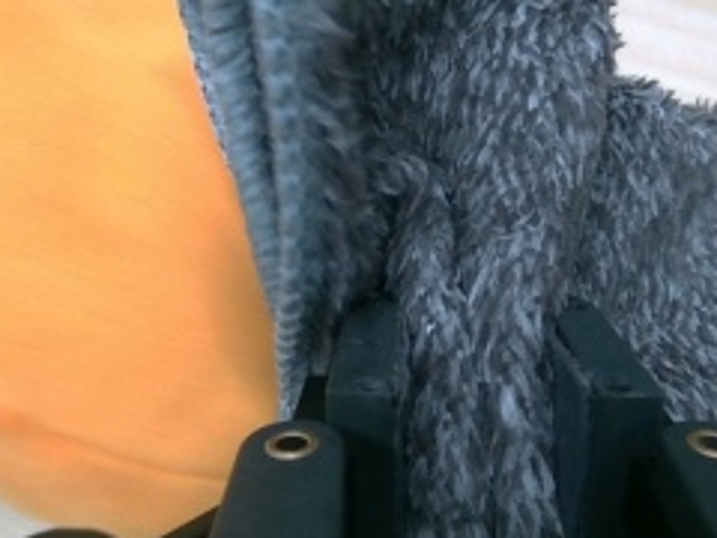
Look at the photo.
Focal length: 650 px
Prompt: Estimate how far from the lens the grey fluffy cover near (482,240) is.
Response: Approx. 0.095 m

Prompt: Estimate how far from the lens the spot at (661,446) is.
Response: Approx. 0.069 m

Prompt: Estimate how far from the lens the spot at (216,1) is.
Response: Approx. 0.092 m

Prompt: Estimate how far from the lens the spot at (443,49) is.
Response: Approx. 0.101 m

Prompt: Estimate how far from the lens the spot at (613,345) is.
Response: Approx. 0.084 m

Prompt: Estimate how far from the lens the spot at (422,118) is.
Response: Approx. 0.102 m

